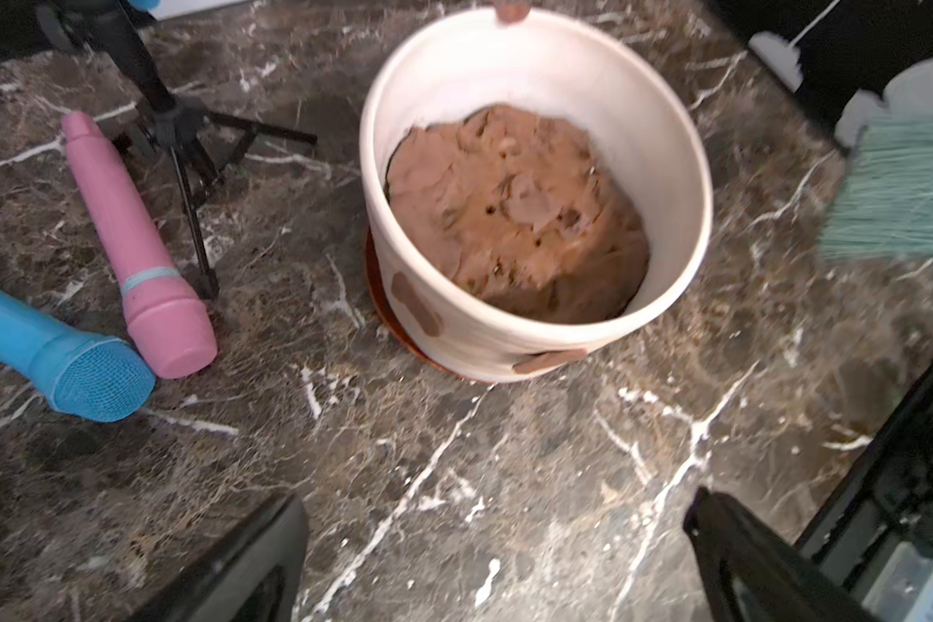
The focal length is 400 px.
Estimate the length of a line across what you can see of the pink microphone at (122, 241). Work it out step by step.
True size ≈ 20.5 cm
Edge pixels: (66, 143), (196, 371)
Size in pixels = √((196 - 66)² + (371 - 143)²) = 262 px
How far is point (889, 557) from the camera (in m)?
0.35
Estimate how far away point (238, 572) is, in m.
0.07
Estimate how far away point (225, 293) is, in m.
0.33
